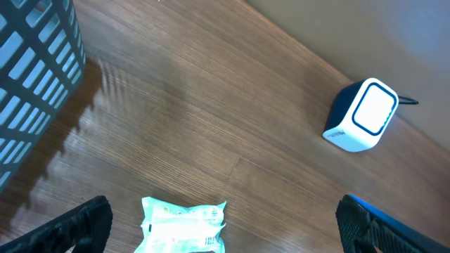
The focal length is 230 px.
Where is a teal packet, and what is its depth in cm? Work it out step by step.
Location: (182, 226)
Opposite edges: (141, 224), (222, 228)
Apparent size = sqrt((222 - 141)^2 + (228 - 224)^2) = 81 px
Actual size ≈ 11.4 cm
Depth = focal length * actual size / apparent size = 230 * 11.4 / 81 = 32.4 cm
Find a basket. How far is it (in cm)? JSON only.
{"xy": [35, 83], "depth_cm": 21.1}
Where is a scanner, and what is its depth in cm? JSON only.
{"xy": [361, 117], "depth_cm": 40.6}
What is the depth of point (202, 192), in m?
0.36
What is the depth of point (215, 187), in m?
0.37
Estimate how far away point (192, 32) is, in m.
0.41
